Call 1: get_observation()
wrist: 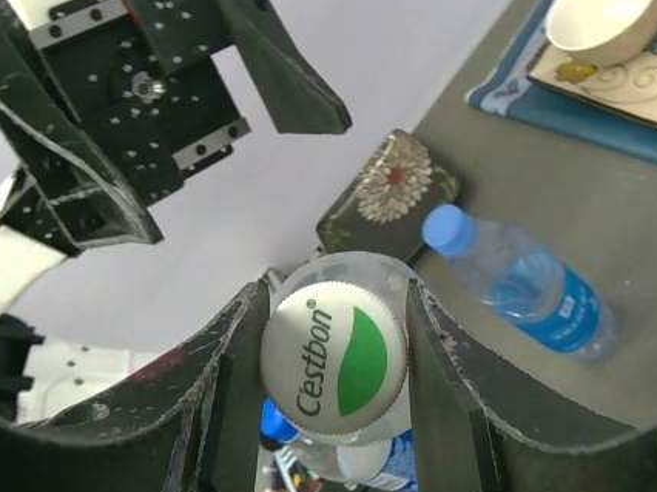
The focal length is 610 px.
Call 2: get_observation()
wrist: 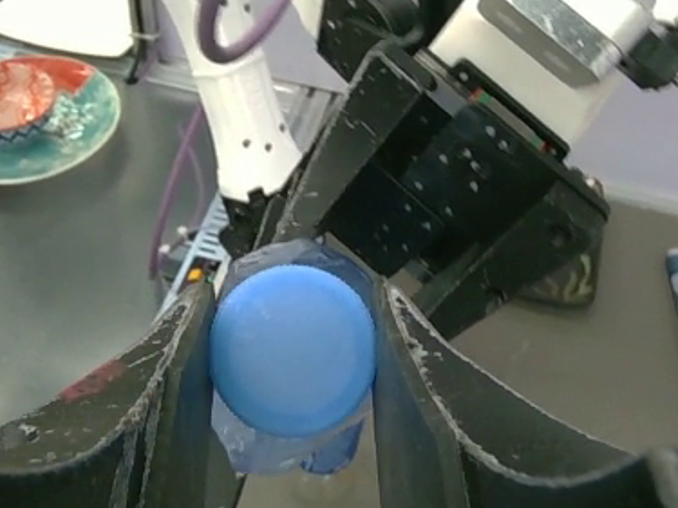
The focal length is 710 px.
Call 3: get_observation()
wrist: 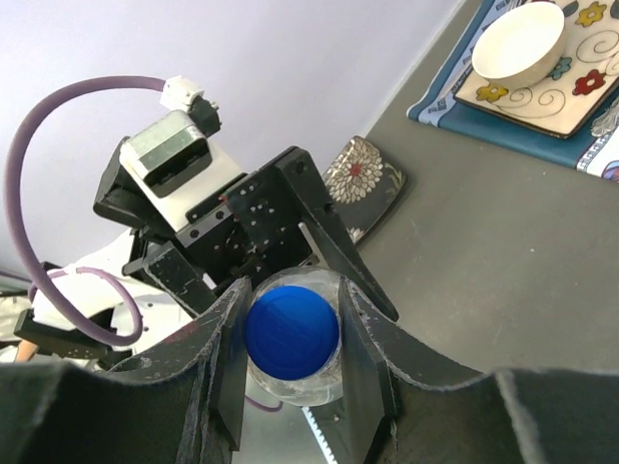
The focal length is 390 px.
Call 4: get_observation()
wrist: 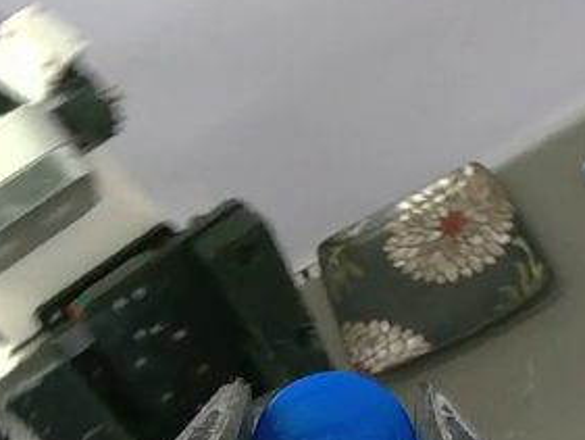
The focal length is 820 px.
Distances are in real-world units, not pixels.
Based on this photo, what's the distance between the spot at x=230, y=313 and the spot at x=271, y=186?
About 62.2 cm
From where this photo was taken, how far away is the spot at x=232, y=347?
About 25.8 cm
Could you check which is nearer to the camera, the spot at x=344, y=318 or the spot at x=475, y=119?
The spot at x=344, y=318
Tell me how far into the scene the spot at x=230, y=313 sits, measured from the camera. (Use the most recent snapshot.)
About 24.5 cm
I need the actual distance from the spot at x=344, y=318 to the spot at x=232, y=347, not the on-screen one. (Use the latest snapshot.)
About 50.9 cm
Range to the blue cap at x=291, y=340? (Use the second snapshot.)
About 12.9 cm
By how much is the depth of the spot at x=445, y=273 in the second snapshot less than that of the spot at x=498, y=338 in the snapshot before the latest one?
21.7 cm
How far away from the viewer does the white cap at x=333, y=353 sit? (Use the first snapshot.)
About 12.6 cm
